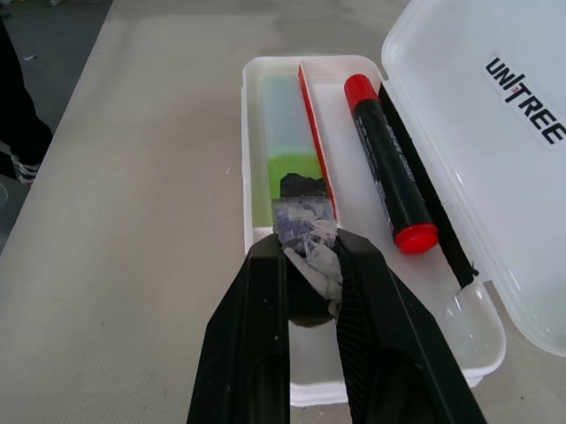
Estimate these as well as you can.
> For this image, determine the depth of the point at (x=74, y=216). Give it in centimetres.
17.7 cm
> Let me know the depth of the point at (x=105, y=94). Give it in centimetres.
24.5 cm
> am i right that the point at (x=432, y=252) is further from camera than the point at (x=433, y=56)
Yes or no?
no
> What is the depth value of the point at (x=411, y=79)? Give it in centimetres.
21.1 cm
